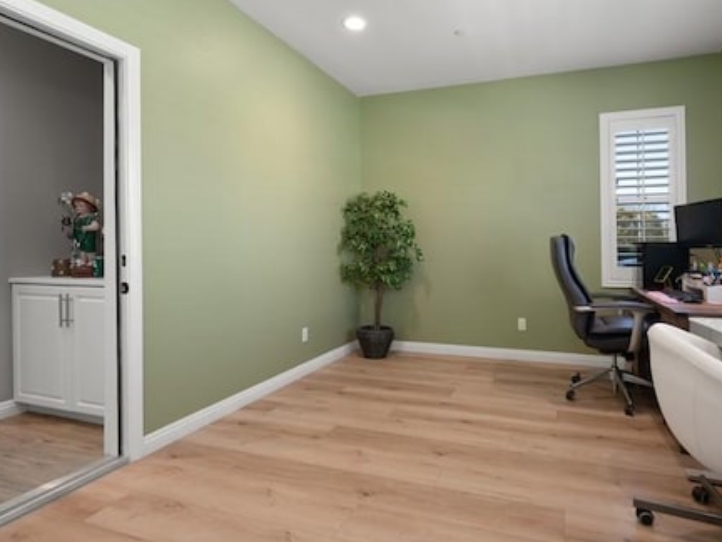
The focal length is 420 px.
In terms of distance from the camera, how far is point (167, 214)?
8.37ft

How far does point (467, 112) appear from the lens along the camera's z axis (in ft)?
13.6

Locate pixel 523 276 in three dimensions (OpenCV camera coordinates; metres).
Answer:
(1.63, 0.05, 3.98)

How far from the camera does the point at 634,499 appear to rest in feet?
5.42

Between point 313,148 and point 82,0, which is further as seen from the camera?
point 313,148

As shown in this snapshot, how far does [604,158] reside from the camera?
3.61m

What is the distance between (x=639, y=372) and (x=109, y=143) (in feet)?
12.8

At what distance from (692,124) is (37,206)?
17.3ft

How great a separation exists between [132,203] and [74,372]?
1273 millimetres

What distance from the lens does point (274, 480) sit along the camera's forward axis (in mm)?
2164

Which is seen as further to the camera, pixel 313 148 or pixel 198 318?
pixel 313 148

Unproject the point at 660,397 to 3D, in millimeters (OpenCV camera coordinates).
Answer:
(1163, 484, 1515)

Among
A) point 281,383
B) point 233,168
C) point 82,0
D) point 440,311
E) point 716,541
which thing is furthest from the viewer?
point 440,311

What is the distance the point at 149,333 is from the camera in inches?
97.8

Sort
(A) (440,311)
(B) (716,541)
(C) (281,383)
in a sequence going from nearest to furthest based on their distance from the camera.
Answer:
(B) (716,541) → (C) (281,383) → (A) (440,311)

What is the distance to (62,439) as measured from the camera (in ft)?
9.07

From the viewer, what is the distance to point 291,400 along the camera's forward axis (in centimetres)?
325

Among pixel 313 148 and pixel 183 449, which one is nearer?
pixel 183 449

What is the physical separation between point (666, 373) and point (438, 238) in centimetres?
301

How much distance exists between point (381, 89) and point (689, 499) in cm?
417

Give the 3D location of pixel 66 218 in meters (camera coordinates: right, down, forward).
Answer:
(-2.09, -0.40, 3.28)

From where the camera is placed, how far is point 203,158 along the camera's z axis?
2755 millimetres

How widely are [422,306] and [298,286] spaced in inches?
55.5
